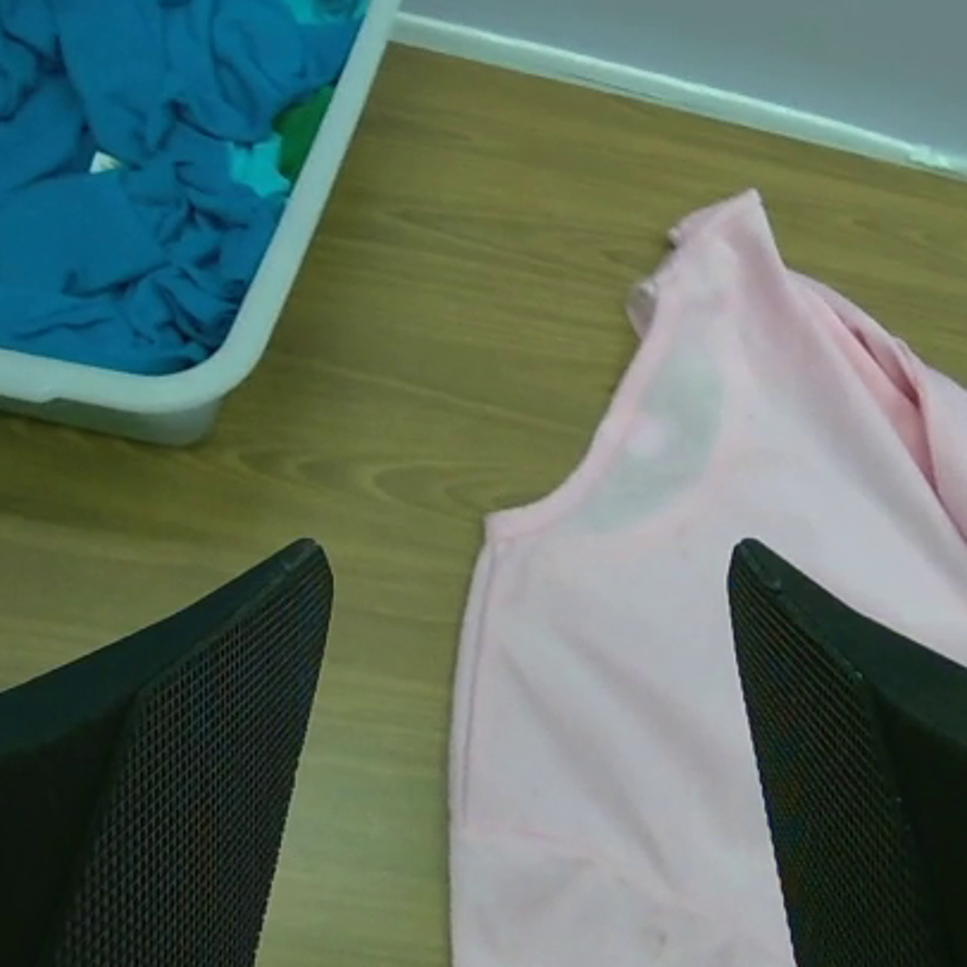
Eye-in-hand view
Relative to the jaws, the side-to-side position of the light pink fabric t-shirt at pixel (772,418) is 11.9 centimeters right.
